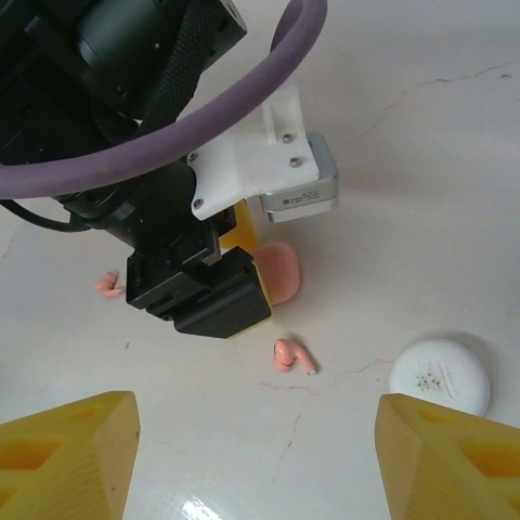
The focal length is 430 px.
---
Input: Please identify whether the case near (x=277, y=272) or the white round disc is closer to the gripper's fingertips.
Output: The white round disc.
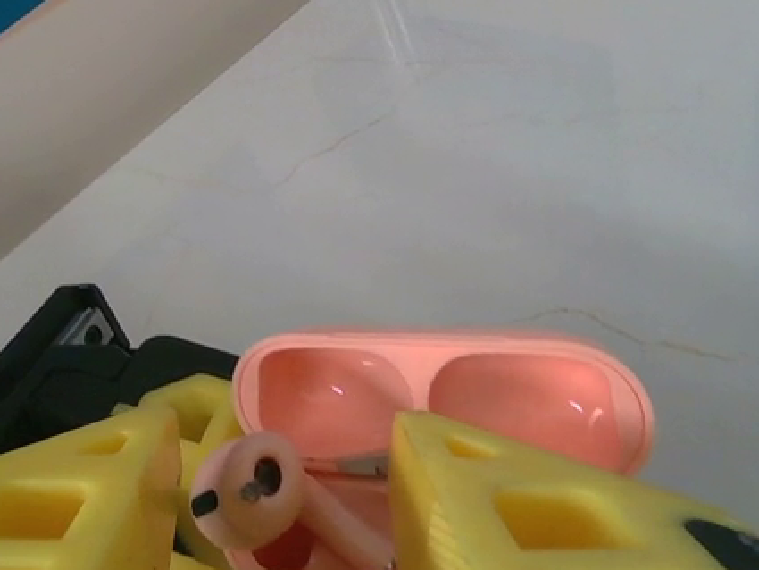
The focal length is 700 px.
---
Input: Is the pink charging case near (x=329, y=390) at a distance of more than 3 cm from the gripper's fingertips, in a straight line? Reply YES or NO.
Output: NO.
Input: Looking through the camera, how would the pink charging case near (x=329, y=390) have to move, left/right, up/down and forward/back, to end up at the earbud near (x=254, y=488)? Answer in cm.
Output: Left by 1.1 cm, down by 0.8 cm and back by 1.8 cm.
